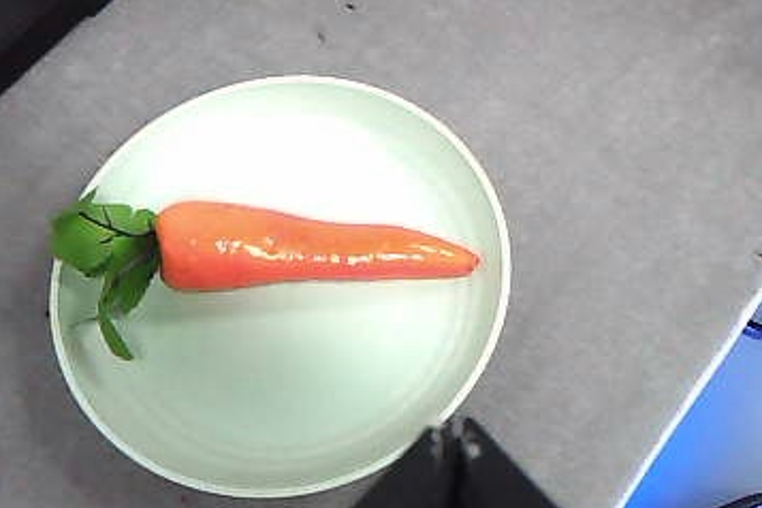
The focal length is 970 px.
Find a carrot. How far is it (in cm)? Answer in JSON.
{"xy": [208, 244], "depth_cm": 41.4}
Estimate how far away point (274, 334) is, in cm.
43.1
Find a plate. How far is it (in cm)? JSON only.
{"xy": [293, 387], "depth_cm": 42.0}
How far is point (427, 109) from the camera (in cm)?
48.6
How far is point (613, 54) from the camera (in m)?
0.50
